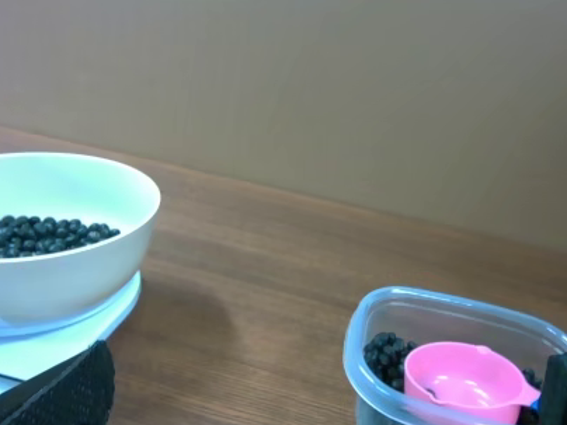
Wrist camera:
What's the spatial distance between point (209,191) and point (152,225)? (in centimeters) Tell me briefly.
Estimated: 28.9 cm.

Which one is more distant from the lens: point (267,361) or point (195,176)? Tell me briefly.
Farther: point (195,176)

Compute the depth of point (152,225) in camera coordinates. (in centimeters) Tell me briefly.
Close to 32.9 cm.

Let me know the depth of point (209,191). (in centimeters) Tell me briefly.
61.6 cm, roughly.

